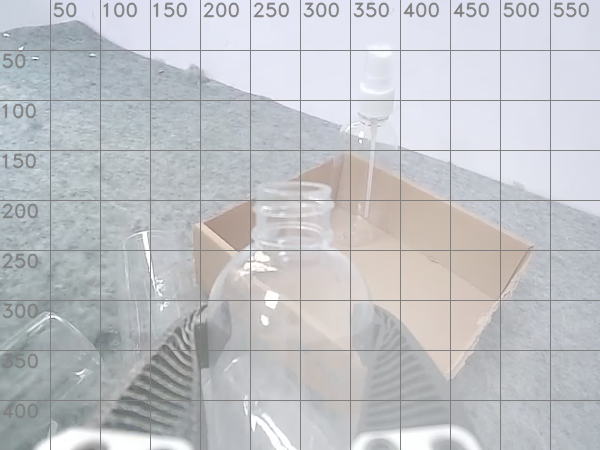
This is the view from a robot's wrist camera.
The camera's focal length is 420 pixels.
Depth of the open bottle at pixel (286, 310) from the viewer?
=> Close to 10 cm.
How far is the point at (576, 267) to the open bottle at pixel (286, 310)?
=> They're about 39 cm apart.
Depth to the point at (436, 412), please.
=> About 8 cm.
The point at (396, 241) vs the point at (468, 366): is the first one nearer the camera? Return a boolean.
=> false
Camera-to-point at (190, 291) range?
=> 30 cm from the camera.
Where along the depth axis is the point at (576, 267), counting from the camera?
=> I'd estimate 40 cm.
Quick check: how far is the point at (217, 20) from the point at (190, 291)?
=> I'd say 45 cm.
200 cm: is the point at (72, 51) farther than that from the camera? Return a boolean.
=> false
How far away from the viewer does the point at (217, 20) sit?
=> About 60 cm.
